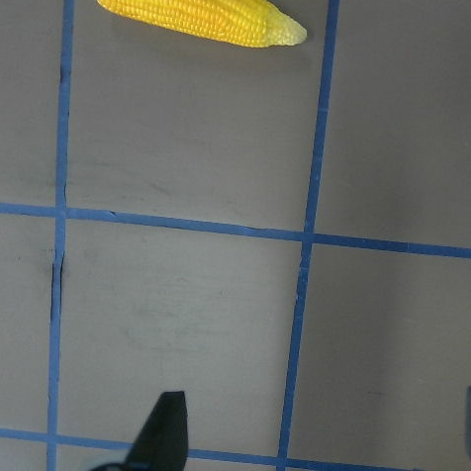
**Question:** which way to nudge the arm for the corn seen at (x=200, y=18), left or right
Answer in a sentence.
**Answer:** Relative to the gripper, the corn seen at (x=200, y=18) is on the left.

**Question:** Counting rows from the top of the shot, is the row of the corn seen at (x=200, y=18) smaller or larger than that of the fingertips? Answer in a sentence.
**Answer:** The row number is smaller for the corn seen at (x=200, y=18).

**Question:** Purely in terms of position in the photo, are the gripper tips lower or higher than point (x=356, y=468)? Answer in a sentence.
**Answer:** The gripper tips are higher in the photo.

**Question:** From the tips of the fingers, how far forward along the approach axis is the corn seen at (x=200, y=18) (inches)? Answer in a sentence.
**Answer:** The corn seen at (x=200, y=18) lies ahead of the gripper tips, along the gripper axis, by 9 inches.

